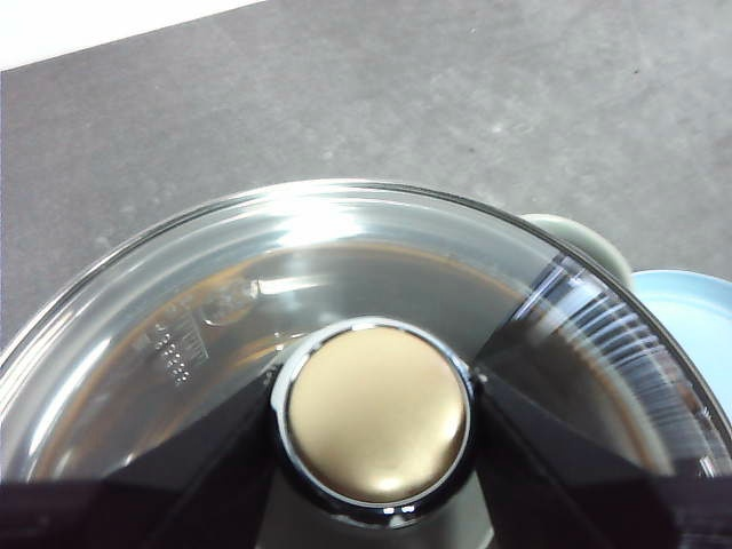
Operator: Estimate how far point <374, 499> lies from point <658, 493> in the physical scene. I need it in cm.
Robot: Looks like 5.1 centimeters.
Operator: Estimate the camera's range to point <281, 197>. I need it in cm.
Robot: I'd say 18.8 centimeters.
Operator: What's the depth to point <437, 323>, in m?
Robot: 0.182 meters or so.
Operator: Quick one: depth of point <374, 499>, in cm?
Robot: Point <374, 499> sits about 9.3 centimeters away.
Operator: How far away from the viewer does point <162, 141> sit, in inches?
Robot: It's about 17.2 inches away.
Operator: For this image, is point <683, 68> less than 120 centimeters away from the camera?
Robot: Yes.
